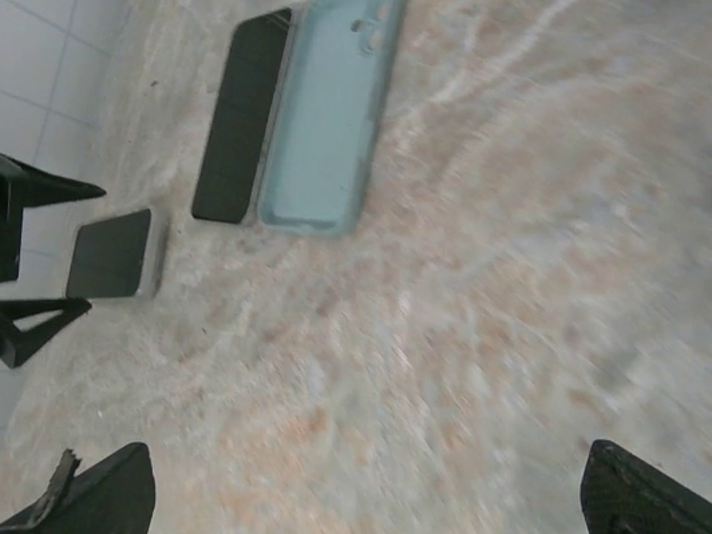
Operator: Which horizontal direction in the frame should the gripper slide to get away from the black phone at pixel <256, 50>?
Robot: right
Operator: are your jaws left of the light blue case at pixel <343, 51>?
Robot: no
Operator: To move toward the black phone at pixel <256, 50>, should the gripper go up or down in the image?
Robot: up
